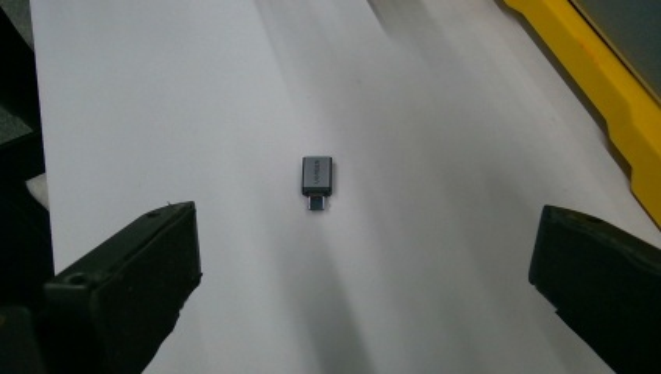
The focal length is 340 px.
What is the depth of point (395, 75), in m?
0.190
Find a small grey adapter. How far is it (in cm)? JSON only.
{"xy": [315, 176], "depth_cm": 16.3}
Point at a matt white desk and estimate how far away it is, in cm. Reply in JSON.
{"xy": [234, 94], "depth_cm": 19.0}
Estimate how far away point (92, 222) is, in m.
0.168
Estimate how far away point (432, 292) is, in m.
0.151
